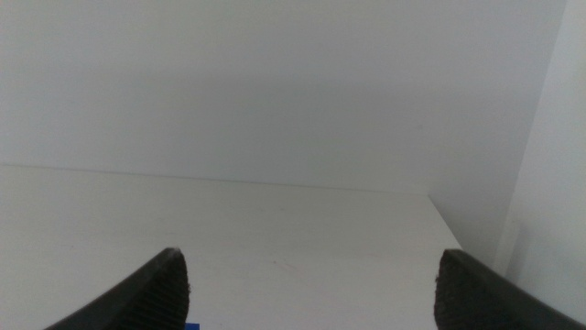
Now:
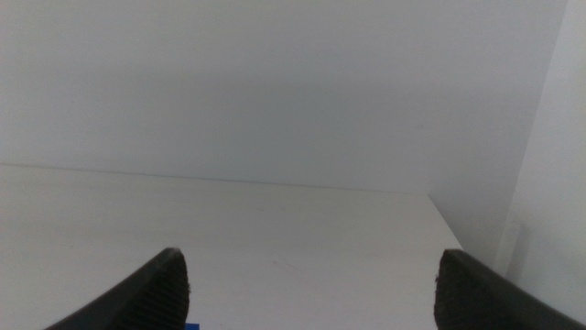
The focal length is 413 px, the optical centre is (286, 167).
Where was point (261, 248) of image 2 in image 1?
[261, 248]
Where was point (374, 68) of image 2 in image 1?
[374, 68]
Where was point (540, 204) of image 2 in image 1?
[540, 204]
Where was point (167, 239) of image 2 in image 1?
[165, 239]
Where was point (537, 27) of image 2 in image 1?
[537, 27]
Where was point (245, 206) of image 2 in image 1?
[245, 206]
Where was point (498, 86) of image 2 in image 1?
[498, 86]
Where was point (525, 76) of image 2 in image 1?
[524, 76]
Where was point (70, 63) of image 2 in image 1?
[69, 63]
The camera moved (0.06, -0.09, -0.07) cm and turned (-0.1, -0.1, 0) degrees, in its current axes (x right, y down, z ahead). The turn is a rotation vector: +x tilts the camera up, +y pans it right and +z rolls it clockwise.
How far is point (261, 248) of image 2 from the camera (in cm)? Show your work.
In image 1: (261, 248)
Lens distortion: small
With the camera's turn undone = (261, 248) rotated by (0.1, 0.1, 0) degrees = (262, 247)
Parallax in x = 262 - 261 = 1 px, too small to triangulate
Depth by eye: about 49.4 cm
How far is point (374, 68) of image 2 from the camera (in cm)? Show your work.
In image 1: (374, 68)
Lens distortion: small
With the camera's turn undone = (374, 68) rotated by (0.1, 0.1, 0) degrees = (375, 67)
Parallax in x = 375 - 374 = 1 px, too small to triangulate
Depth by eye: about 60.1 cm
